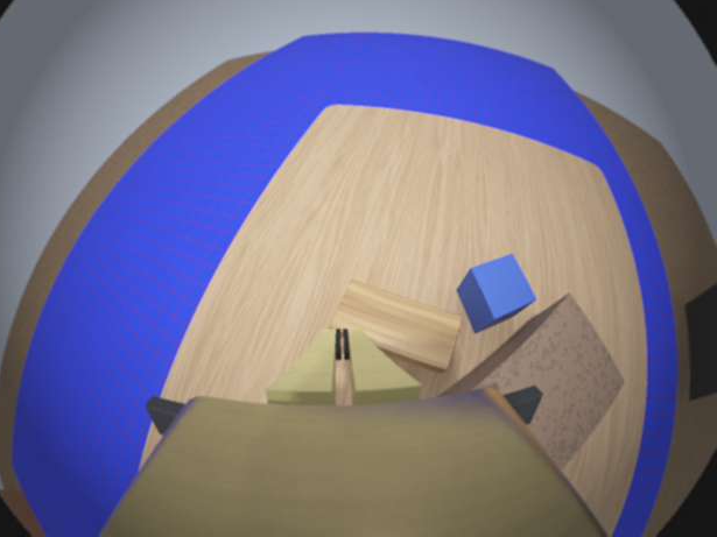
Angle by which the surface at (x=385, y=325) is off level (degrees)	0°
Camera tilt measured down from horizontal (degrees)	62°
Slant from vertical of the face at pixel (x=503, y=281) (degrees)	90°
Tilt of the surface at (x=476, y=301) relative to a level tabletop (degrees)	90°
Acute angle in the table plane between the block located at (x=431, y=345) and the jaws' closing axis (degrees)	25°
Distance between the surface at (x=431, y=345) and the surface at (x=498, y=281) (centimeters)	5.7 cm
